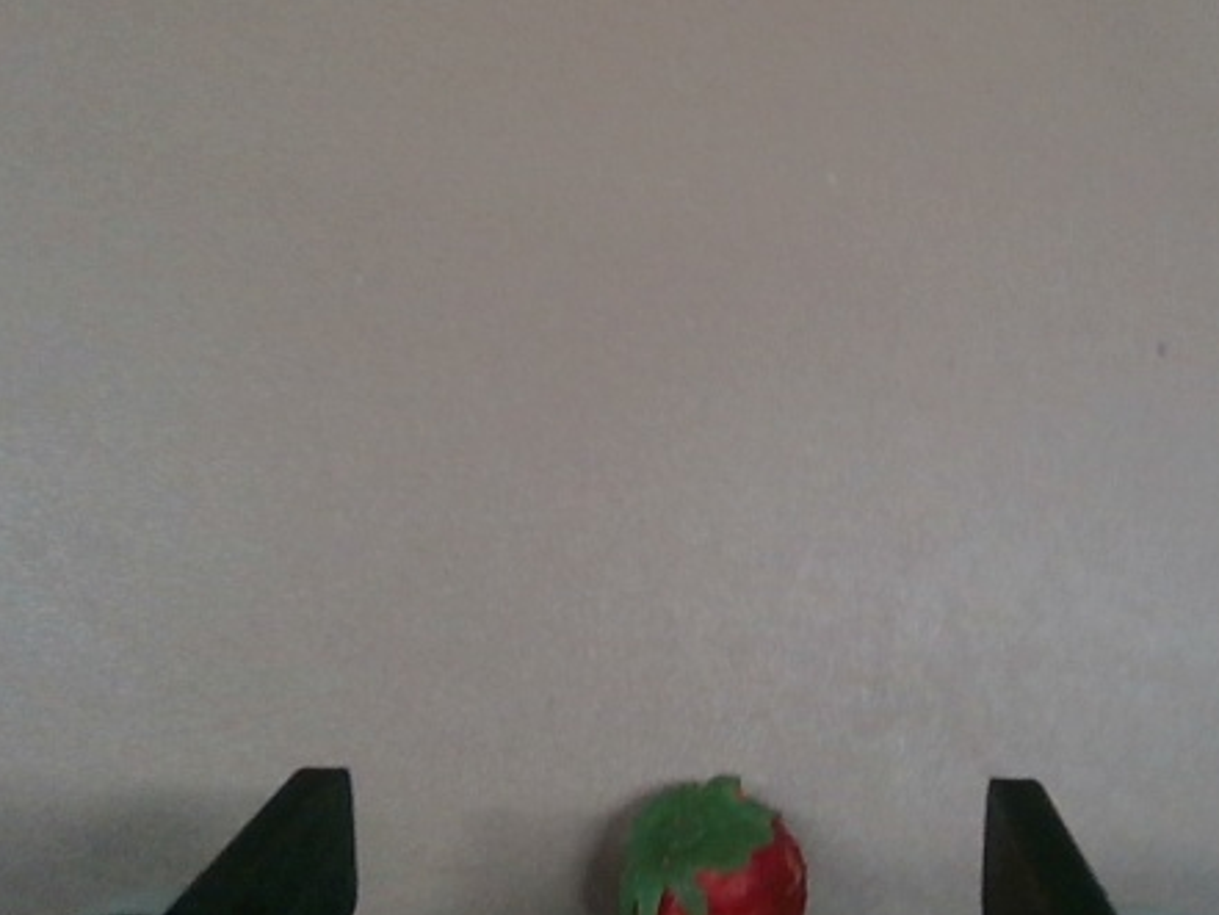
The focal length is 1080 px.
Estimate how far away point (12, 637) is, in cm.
17.9
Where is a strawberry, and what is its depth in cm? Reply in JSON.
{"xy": [714, 888], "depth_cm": 17.1}
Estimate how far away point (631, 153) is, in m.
0.230
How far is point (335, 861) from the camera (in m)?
0.144
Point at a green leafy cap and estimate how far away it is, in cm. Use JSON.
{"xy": [695, 827], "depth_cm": 17.8}
